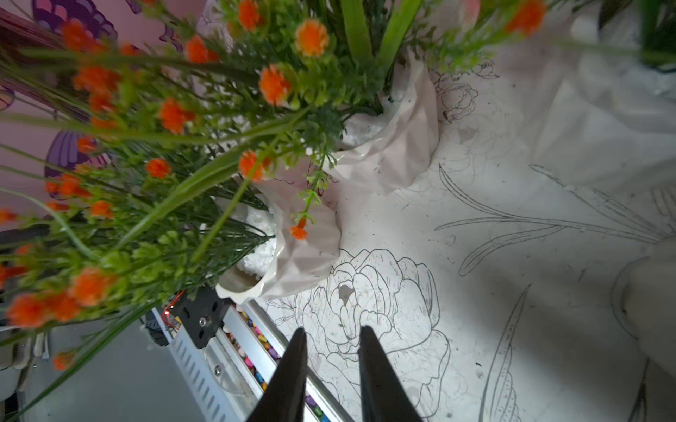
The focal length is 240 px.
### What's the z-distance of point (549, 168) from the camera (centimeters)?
Depth: 15 cm.

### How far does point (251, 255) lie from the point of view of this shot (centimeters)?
It's 18 cm away.

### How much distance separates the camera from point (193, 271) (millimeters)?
Roughly 102 mm.

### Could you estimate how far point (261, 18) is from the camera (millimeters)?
I'd estimate 80 mm.

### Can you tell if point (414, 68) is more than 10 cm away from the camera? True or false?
True

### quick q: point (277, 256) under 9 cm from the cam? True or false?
False

